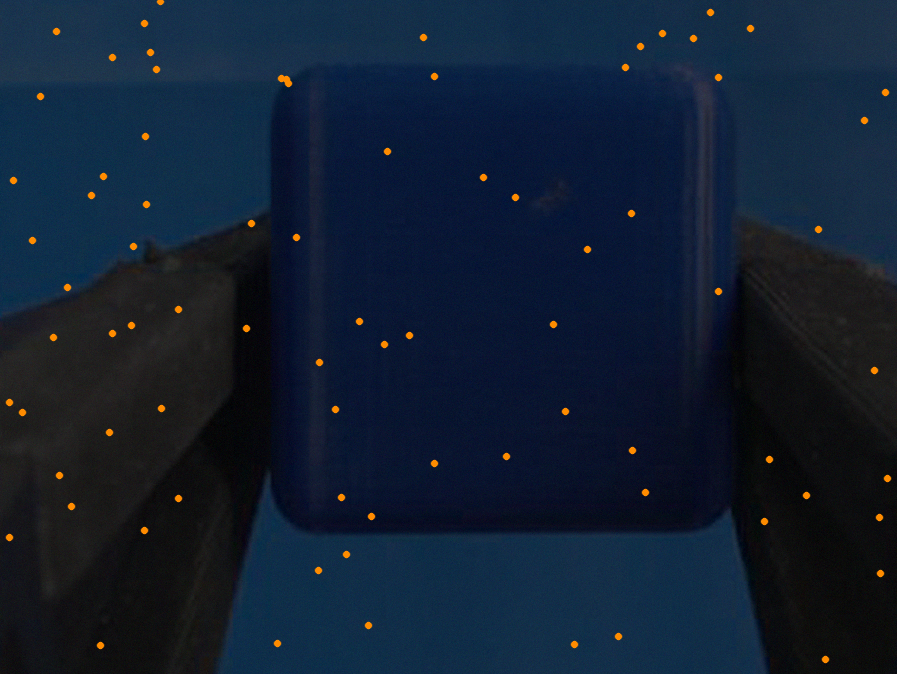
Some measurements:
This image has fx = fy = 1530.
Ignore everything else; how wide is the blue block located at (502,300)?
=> Approx. 4.2 cm
